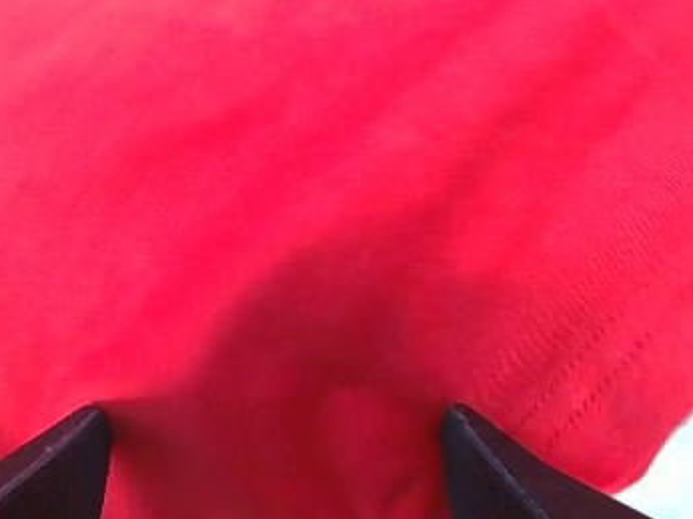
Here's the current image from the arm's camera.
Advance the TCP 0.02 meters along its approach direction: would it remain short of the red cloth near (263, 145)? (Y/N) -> Y
